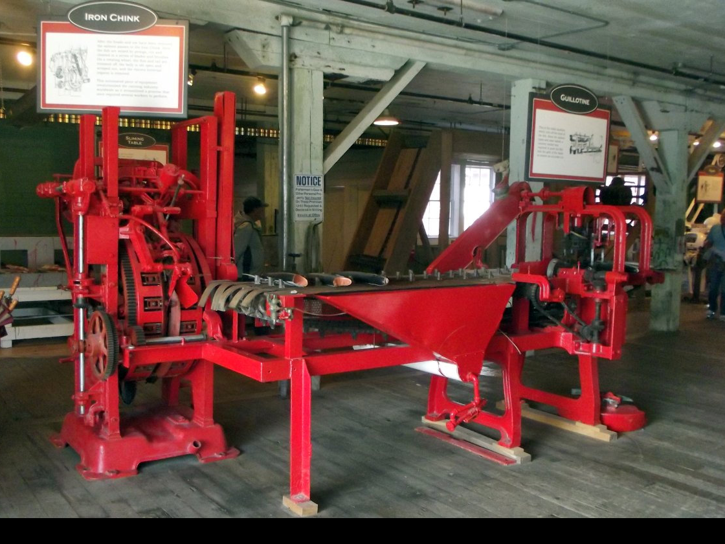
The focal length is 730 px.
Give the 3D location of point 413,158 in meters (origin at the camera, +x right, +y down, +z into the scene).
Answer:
(0.74, -1.65, 10.64)

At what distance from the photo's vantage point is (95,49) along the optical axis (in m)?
4.82

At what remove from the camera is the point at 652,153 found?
8.99m

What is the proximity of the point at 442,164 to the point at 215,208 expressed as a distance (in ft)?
21.3

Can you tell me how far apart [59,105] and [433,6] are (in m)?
3.03

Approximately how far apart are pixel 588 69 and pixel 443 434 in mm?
4849

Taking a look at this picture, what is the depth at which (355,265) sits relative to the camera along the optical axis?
10.2m

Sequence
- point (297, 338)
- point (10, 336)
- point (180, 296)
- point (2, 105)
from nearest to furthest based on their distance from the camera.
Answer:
point (297, 338) → point (180, 296) → point (10, 336) → point (2, 105)

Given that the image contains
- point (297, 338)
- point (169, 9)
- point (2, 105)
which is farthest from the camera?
point (2, 105)

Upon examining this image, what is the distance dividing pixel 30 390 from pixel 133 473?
234 centimetres

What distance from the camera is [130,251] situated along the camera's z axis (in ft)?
14.0

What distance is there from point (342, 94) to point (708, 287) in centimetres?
634

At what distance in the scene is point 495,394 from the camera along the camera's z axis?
6.20m

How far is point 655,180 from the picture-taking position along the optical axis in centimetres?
925

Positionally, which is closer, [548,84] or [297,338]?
[297,338]

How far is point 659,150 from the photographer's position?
30.8 feet

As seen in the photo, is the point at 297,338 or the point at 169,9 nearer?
the point at 297,338

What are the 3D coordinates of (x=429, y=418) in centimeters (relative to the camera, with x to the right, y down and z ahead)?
(48, 105, 521)

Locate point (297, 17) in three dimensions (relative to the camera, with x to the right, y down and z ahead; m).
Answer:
(-0.51, -2.01, 5.73)

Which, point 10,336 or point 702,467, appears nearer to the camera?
point 702,467

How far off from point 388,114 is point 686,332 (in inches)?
191

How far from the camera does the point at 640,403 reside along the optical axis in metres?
5.95

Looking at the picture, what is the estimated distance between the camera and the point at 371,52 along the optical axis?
629 cm
